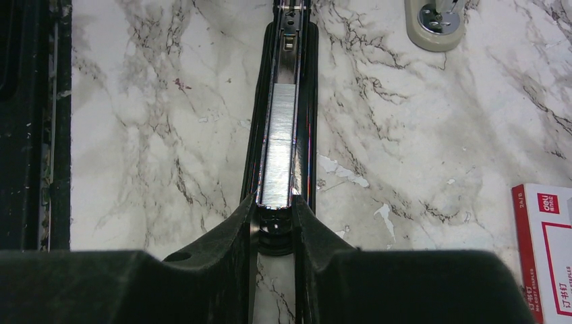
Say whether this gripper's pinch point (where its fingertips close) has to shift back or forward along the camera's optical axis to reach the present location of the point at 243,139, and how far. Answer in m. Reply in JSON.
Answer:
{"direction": "forward", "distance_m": 0.034}

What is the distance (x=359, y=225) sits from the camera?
0.529 ft

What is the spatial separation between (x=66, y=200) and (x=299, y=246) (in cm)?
16.4

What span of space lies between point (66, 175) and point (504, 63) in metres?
0.30

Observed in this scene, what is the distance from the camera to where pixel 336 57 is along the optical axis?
20.2 centimetres

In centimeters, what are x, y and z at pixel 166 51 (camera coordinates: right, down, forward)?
(-8.7, -8.1, 21.1)

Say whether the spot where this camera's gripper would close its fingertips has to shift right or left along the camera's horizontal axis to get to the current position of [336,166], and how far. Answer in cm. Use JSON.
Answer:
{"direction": "right", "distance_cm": 3.4}

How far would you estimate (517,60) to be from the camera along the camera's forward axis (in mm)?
196

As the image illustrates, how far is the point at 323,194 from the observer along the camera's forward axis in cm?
16.8

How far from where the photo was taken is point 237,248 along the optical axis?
8.3 cm

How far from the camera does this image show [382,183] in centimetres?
16.9

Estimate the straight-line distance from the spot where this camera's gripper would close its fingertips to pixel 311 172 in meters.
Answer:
0.03

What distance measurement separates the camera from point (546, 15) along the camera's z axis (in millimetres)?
209

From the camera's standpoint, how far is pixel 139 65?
0.679 ft

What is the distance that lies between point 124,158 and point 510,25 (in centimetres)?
28.0

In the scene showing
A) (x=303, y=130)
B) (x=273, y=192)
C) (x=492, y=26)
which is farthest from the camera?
(x=492, y=26)

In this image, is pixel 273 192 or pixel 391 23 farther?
pixel 391 23

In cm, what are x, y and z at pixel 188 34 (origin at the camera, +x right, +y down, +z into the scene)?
(-7.3, -9.5, 21.5)

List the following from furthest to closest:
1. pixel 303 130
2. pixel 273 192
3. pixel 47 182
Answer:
pixel 47 182
pixel 303 130
pixel 273 192

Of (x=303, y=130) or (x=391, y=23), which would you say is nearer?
(x=303, y=130)

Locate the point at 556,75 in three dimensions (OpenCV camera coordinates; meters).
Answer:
(0.177, -0.058, 0.191)

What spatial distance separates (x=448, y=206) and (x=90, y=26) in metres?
0.28

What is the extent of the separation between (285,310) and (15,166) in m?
0.19

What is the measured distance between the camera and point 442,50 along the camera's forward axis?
7.83 inches

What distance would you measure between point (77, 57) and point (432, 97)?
0.822ft

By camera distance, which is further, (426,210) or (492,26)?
(492,26)

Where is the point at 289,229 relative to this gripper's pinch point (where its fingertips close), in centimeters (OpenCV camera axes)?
(0.6, 1.1, -1.5)
